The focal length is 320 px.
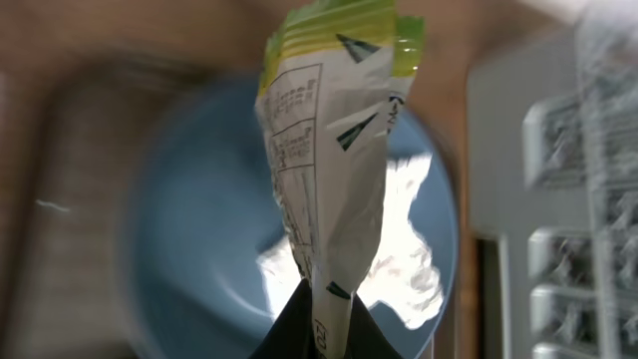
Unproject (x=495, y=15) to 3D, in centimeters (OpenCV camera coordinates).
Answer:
(18.8, -17.7, 34.5)

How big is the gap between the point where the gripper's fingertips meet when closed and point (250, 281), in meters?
0.133

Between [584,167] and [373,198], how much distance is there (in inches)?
8.52

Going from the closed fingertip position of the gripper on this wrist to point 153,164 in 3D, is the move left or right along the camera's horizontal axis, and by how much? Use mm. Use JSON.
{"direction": "left", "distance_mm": 84}

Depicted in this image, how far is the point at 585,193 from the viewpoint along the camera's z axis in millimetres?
216

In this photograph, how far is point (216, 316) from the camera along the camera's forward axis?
0.197 m

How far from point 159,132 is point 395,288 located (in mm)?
188

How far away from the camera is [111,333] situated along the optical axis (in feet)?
0.601

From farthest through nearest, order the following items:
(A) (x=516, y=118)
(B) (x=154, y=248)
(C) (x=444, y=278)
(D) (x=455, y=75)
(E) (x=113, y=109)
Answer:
1. (D) (x=455, y=75)
2. (A) (x=516, y=118)
3. (C) (x=444, y=278)
4. (E) (x=113, y=109)
5. (B) (x=154, y=248)

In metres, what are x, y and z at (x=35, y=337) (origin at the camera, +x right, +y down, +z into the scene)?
(-0.152, 0.084, 0.171)

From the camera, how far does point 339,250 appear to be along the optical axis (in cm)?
7.9

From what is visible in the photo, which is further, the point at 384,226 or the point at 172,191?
the point at 384,226

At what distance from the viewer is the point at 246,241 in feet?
0.713

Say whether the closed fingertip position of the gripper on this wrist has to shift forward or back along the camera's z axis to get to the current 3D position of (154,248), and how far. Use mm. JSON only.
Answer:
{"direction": "forward", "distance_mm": 77}

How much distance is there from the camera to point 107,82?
19.7 centimetres

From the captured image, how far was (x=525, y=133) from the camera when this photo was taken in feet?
0.846

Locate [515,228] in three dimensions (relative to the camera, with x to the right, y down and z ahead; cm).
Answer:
(15.4, 3.8, 25.5)

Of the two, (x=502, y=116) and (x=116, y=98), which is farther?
(x=502, y=116)

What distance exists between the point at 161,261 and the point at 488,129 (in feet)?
0.914

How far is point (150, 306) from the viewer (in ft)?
0.519

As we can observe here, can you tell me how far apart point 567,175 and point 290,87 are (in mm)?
234

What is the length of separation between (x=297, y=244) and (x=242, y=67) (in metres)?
0.184

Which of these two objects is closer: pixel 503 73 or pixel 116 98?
pixel 116 98

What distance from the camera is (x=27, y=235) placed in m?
0.174

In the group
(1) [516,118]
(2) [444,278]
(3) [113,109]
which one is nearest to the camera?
(3) [113,109]

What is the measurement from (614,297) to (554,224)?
2.11 inches

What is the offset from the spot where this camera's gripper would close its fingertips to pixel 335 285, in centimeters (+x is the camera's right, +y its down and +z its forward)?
(0.4, -0.9, -1.8)
